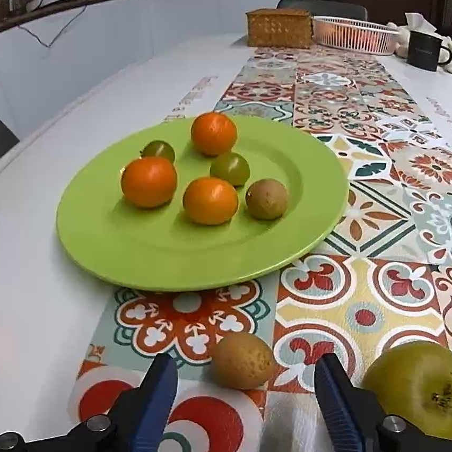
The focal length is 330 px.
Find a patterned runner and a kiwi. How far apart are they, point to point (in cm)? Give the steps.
Patterned runner: at (373, 278), depth: about 18.8 cm
Kiwi: at (244, 361), depth: about 13.5 cm
Difference across the image: about 8.5 cm
Depth difference = 18.8 - 13.5 = 5.3 cm
Total distance = sqrt(difference across the image^2 + depth difference^2) = sqrt(8.5^2 + 5.3^2) = 10.0 cm
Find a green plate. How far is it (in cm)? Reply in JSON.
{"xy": [135, 248], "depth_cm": 19.6}
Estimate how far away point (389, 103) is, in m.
0.40
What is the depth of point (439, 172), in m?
0.27
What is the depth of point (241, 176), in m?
0.23
